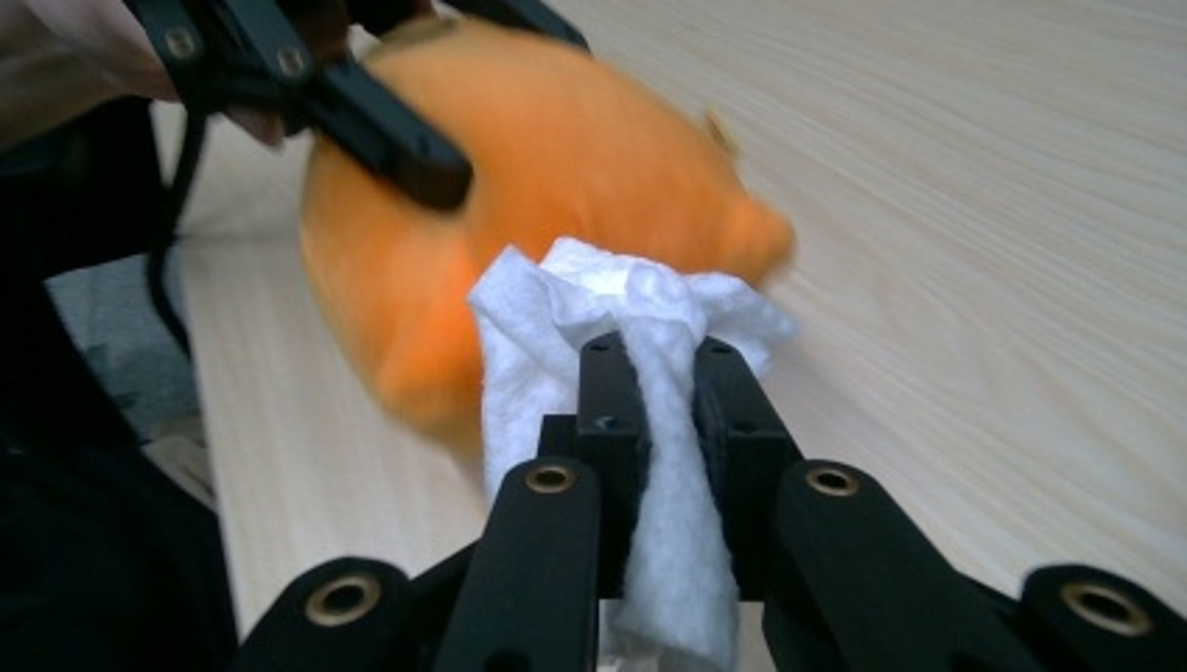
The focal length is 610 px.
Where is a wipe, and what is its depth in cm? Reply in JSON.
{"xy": [617, 320], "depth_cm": 10.3}
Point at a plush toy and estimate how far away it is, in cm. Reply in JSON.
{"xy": [561, 183], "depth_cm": 14.2}
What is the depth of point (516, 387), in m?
0.098
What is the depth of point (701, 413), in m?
0.088
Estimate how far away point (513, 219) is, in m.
0.140
